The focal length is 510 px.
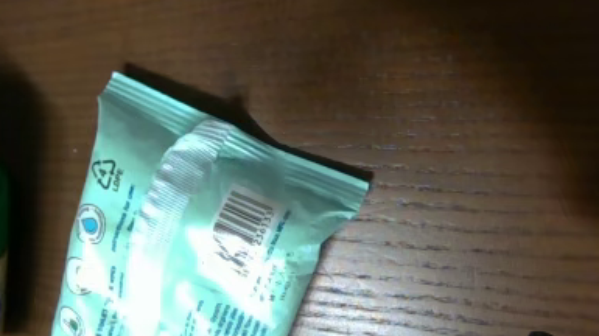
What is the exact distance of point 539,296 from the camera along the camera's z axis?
136 mm

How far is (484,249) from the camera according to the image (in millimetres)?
138

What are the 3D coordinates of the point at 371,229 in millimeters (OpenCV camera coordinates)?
(20, 18, 147)

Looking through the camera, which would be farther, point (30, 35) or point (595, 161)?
point (30, 35)

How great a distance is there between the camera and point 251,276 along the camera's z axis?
0.14m

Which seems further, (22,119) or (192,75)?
(22,119)

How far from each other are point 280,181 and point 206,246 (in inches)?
1.11

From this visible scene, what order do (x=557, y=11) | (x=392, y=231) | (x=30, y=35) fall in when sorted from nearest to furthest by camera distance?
(x=557, y=11) < (x=392, y=231) < (x=30, y=35)

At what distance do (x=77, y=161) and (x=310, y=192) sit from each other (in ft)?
0.29

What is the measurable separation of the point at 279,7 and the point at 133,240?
3.13 inches

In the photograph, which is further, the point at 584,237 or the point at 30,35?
the point at 30,35

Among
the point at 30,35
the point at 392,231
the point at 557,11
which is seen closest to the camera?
the point at 557,11

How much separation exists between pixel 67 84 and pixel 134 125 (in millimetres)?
38

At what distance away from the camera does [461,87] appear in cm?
13.3

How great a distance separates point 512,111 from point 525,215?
2.7 centimetres

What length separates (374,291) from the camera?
15.0 centimetres

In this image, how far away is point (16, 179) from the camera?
0.605 ft

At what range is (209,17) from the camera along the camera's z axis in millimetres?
149

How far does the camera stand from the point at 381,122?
140 millimetres

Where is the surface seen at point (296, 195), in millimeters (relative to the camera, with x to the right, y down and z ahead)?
(-1, 8, 142)

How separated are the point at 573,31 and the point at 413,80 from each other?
0.120ft

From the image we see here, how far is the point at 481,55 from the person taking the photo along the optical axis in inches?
5.12

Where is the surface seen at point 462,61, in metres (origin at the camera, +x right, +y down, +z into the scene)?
(0.040, -0.026, 0.131)
